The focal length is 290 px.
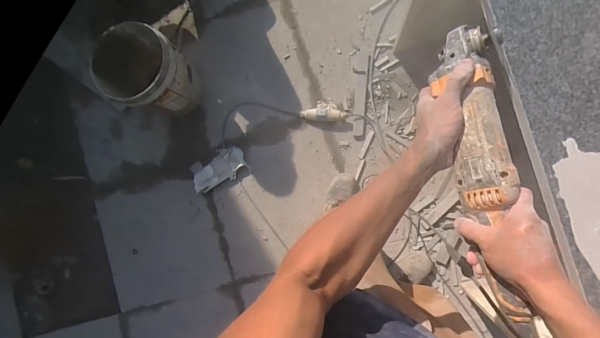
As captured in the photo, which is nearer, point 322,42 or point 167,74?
point 167,74

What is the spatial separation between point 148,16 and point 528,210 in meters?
1.358

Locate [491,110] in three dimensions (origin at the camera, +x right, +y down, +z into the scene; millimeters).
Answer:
(236, -72, 354)

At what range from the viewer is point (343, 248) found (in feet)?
1.051

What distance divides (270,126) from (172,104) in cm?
37.7

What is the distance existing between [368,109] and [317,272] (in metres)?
0.931

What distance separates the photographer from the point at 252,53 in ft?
3.869

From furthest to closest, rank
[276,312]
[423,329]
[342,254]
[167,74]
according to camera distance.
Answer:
[167,74]
[423,329]
[342,254]
[276,312]

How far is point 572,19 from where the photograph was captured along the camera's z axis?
0.382 m

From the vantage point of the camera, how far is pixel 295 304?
256mm

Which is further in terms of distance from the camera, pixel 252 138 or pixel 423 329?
pixel 252 138

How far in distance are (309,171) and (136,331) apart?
0.990 meters

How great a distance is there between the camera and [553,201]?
0.385m

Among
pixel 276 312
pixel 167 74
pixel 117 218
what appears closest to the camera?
pixel 276 312

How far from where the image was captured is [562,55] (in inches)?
15.06

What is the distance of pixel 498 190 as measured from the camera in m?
0.335

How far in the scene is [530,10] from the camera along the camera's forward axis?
0.390 meters

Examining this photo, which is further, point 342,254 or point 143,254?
point 143,254

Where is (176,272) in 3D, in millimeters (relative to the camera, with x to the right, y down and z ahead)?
(-575, 481, 1330)

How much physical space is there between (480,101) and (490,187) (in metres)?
0.106

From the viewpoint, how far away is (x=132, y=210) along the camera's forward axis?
44.87 inches

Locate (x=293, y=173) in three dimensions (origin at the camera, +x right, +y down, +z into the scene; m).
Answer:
(-0.028, 0.018, 1.189)

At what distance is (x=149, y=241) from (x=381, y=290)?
1067 millimetres
